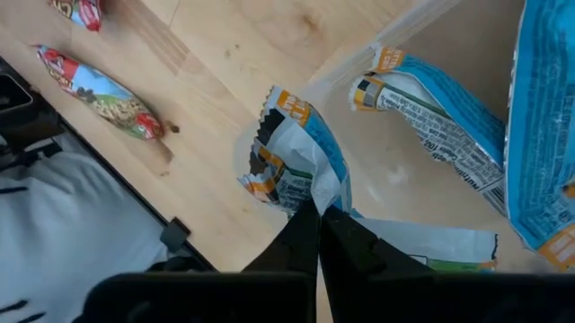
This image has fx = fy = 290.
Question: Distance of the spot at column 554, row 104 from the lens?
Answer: 10.2 cm

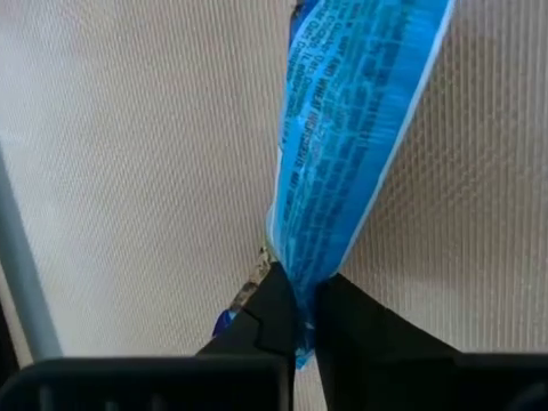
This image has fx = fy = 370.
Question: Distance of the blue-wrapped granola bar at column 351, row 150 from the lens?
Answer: 7.3 cm

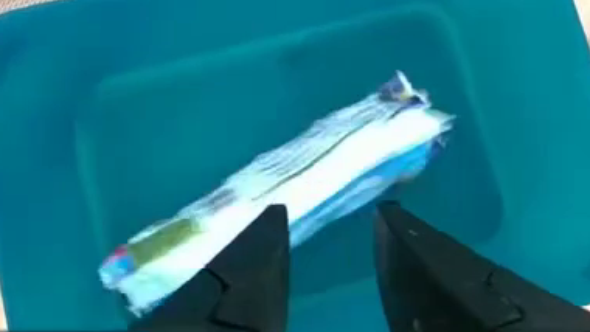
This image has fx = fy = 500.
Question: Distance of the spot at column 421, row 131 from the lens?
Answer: 18.3 cm

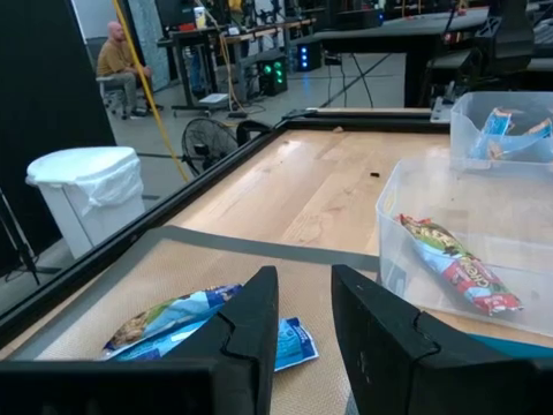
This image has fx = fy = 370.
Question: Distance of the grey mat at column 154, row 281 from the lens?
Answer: 38.2 cm

